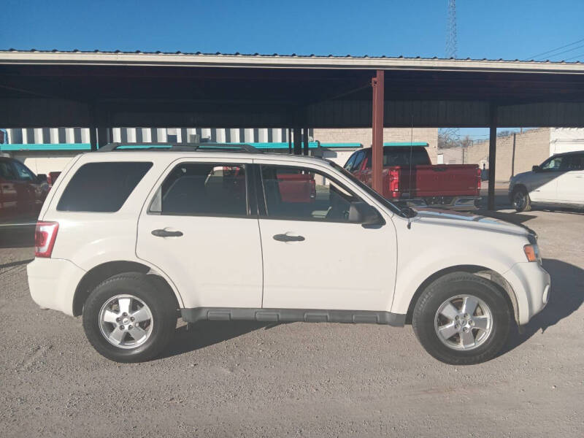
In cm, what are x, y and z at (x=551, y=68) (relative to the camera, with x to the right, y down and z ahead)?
(545, -315, 999)

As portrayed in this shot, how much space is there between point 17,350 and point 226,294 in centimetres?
218

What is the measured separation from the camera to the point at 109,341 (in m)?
4.19

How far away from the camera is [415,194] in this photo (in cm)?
1082

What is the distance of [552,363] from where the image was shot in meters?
4.25

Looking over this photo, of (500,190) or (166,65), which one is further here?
(500,190)

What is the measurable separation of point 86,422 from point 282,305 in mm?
1748

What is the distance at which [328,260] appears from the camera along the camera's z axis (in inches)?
162

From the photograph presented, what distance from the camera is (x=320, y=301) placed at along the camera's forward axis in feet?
13.7

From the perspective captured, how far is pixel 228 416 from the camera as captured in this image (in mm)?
3426

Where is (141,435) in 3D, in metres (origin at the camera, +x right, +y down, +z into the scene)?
(-1.00, 1.44, 3.17)

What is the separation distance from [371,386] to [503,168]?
48.3 m

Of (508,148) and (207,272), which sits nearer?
(207,272)

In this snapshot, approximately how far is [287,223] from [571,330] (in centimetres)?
332

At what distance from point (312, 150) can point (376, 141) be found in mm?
22239

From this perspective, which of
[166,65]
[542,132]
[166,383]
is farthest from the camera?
[542,132]

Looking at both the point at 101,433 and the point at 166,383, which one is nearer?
the point at 101,433

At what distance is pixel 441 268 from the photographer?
4.10 m

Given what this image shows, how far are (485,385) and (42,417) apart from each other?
3.38 metres

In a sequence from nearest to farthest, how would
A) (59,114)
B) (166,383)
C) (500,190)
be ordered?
1. (166,383)
2. (59,114)
3. (500,190)

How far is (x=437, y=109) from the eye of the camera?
58.3ft

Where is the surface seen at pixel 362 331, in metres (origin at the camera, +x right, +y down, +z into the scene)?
(0.75, 1.20, 5.07)

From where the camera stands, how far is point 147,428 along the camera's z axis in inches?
129
